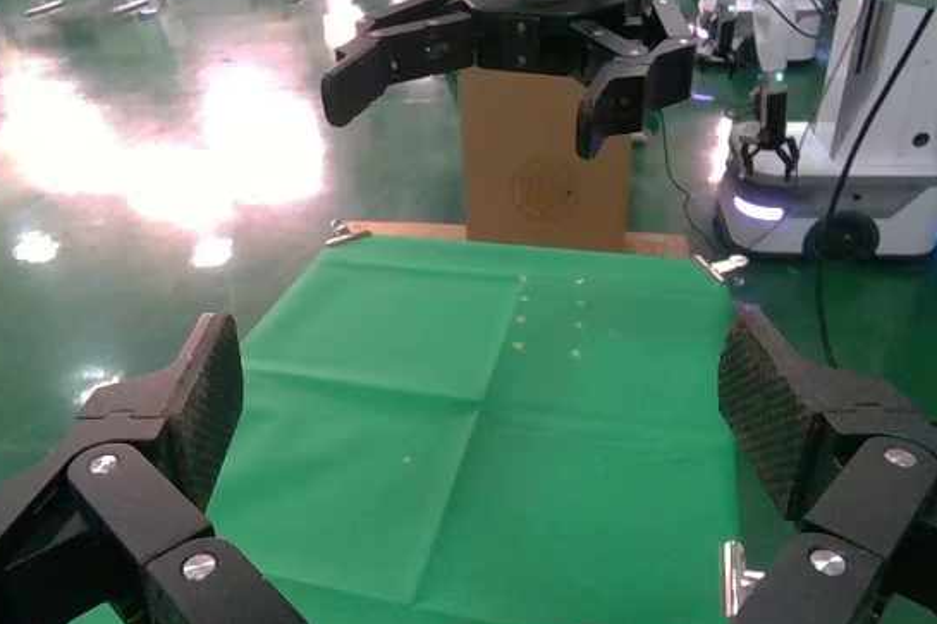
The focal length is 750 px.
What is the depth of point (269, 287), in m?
2.382
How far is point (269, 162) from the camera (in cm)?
317.6
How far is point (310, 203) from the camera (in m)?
2.872
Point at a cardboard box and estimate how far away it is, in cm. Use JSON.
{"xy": [544, 196], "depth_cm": 182.7}
